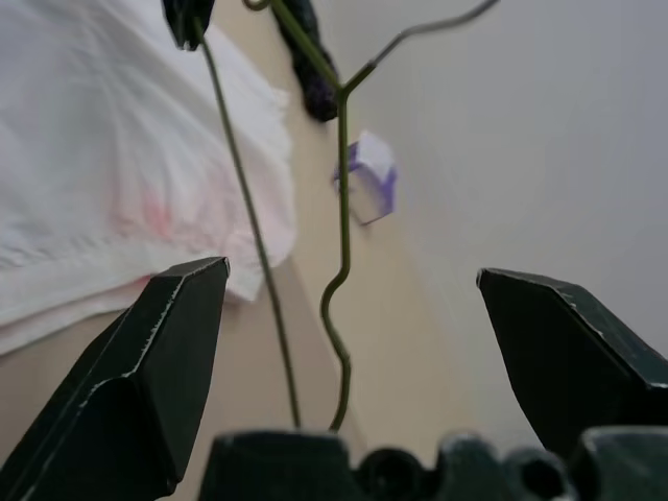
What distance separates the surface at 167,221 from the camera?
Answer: 305 mm
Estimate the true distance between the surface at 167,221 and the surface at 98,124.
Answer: 82 mm
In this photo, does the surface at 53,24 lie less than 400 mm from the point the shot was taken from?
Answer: yes
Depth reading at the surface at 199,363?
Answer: 79 mm
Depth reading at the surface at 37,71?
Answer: 268 mm
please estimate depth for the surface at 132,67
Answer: 337 mm
